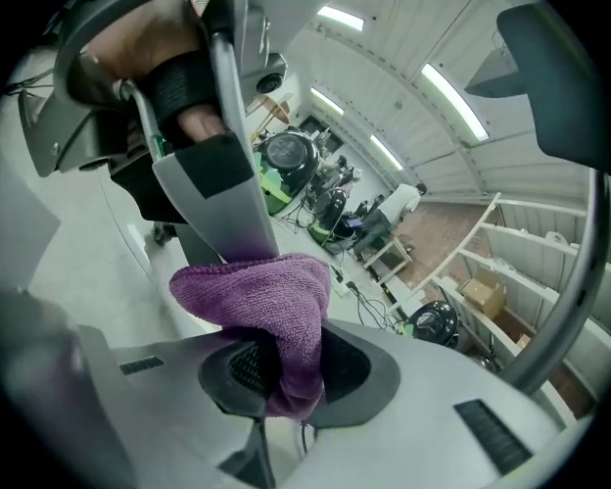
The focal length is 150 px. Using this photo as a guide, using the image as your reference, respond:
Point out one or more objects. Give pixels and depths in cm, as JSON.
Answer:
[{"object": "cloth", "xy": [259, 285], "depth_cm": 7.2}]

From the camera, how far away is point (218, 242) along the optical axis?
0.06 meters

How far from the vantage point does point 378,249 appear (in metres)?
2.64

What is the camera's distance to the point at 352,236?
3.481 feet

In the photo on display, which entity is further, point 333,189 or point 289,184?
point 333,189

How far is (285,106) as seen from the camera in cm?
136.8

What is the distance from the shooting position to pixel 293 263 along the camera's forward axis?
91 millimetres

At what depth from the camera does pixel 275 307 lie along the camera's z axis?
2.66 inches

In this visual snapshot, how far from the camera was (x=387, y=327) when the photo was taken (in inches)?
33.77

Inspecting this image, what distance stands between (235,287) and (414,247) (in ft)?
11.60

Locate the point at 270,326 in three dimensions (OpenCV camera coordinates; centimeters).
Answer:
(-1.6, 3.9, 6.4)

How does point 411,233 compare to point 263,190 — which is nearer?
point 263,190

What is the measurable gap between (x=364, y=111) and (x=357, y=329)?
4897 mm

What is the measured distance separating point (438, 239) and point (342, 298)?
2908 mm

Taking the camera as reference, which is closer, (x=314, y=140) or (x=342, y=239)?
(x=342, y=239)

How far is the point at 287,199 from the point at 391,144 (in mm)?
4543

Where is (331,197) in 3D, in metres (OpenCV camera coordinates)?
(0.183, -0.332, 1.015)

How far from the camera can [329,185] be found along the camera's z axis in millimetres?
2597
